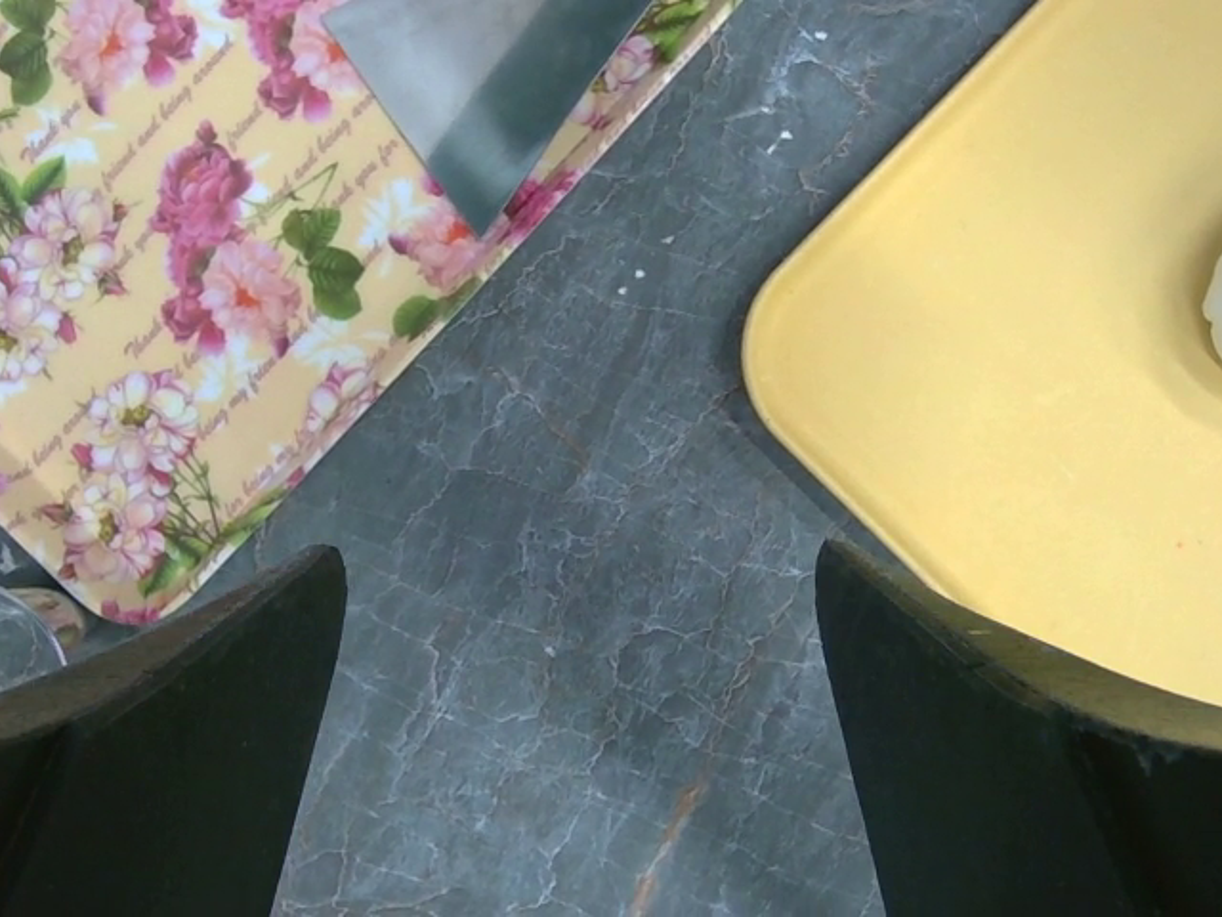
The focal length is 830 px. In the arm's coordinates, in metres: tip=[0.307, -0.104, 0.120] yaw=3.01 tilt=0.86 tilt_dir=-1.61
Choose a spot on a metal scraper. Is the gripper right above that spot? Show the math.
Metal scraper: pixel (480, 67)
Where the gripper would land: (613, 511)
Gap right in the image ≈ -0.039 m
Gap up in the image ≈ 0.133 m
Image right, in the arm's axes = (cos(yaw), sin(yaw)) = (cos(3.01), sin(3.01)) = (-0.991, 0.131)
Image up, in the arm's axes = (-sin(yaw), cos(yaw)) = (-0.131, -0.991)
Move = gap right * image right + gap up * image up = -0.039 * (-0.991, 0.131) + 0.133 * (-0.131, -0.991) = (0.021, -0.137) m
New position = tip + move = (0.307, -0.104) + (0.021, -0.137) = (0.328, -0.241) m
Distance to move = sqrt(0.021^2 + (-0.137)^2) = 0.139 m
Lined up (within 0.02 m)? 0.139 >= 0.02, so no
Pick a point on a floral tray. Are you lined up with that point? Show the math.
Floral tray: pixel (125, 256)
Where the gripper would land: (613, 511)
Gap right in the image ≈ -0.154 m
Gap up in the image ≈ 0.081 m
Image right, in the arm's axes = (cos(yaw), sin(yaw)) = (cos(3.01), sin(3.01)) = (-0.991, 0.131)
Image up, in the arm's axes = (-sin(yaw), cos(yaw)) = (-0.131, -0.991)
Move = gap right * image right + gap up * image up = -0.154 * (-0.991, 0.131) + 0.081 * (-0.131, -0.991) = (0.142, -0.100) m
New position = tip + move = (0.307, -0.104) + (0.142, -0.100) = (0.449, -0.204) m
Distance to move = sqrt(0.142^2 + (-0.100)^2) = 0.174 m
Lined up (within 0.02 m)? 0.174 >= 0.02, so no
